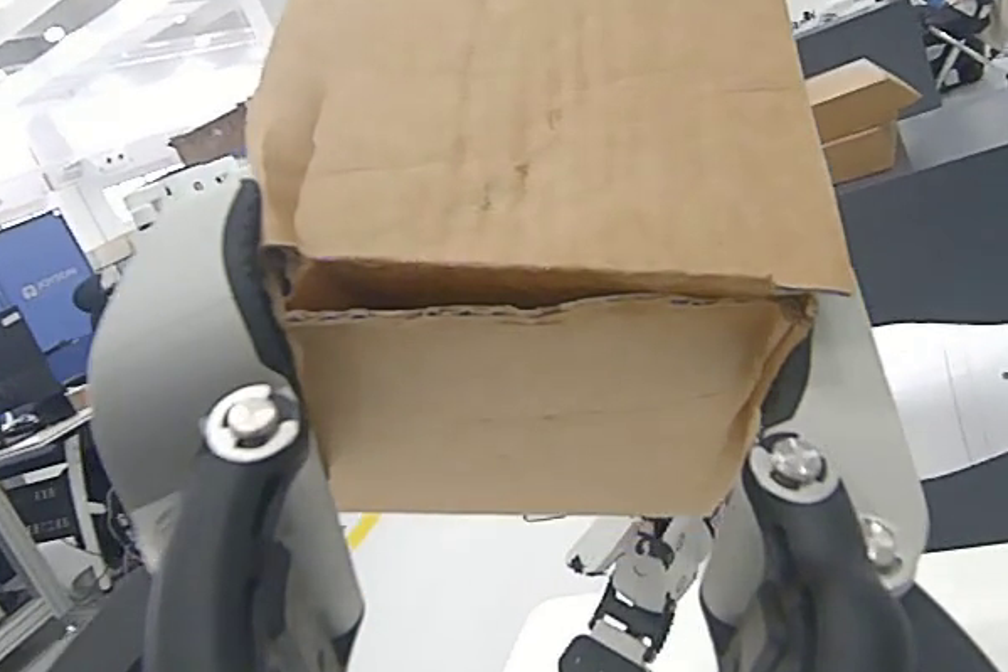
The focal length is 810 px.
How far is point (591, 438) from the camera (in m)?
0.13
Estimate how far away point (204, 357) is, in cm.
9.3
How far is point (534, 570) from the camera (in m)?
2.27
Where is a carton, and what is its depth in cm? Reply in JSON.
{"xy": [534, 211], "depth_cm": 10.4}
